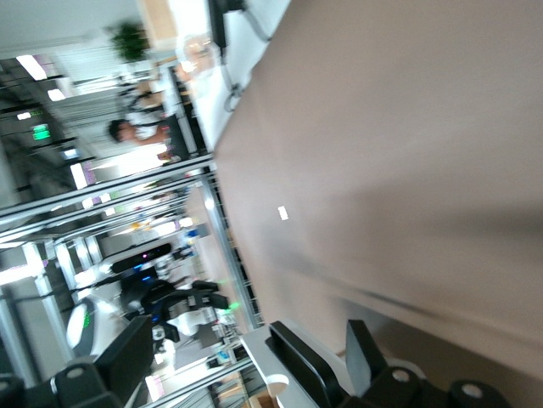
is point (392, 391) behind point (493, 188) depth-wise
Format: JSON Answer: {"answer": false}
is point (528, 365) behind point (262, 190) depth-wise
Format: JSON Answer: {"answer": false}
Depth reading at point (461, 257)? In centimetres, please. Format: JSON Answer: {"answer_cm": 29.6}
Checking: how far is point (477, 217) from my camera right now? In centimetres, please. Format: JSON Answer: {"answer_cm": 26.7}
